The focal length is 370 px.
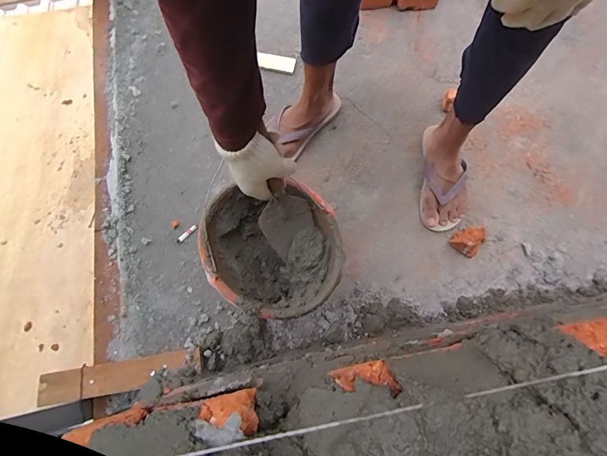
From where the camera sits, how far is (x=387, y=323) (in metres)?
0.73

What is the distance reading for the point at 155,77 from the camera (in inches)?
35.88

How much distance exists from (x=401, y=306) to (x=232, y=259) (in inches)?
13.78

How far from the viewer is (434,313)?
74.0 centimetres

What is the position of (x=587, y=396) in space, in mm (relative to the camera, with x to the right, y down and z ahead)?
(156, 92, 201)

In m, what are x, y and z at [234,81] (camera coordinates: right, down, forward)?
(-0.077, -0.164, 0.412)

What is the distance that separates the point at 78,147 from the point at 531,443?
7.490 ft

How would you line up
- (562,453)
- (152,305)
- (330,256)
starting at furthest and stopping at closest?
(152,305) > (330,256) > (562,453)

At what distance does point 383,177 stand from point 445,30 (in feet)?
1.52

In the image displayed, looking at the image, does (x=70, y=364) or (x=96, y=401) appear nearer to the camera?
(x=96, y=401)

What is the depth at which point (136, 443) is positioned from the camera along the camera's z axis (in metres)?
0.20

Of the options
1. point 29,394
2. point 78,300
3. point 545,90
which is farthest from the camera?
point 78,300

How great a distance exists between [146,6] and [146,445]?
3.666ft

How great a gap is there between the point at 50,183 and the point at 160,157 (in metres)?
1.39

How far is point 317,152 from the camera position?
2.781 ft

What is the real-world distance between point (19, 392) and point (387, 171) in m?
1.61

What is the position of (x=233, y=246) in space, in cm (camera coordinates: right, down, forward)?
(-12.9, 3.3, 67.7)

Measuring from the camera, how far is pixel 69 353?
1512 mm

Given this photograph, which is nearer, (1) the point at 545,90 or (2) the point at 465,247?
(2) the point at 465,247

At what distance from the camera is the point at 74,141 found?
1973mm

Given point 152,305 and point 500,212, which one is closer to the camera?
point 152,305

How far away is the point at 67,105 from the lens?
2.06m

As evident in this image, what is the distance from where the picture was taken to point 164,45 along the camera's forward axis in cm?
93.9
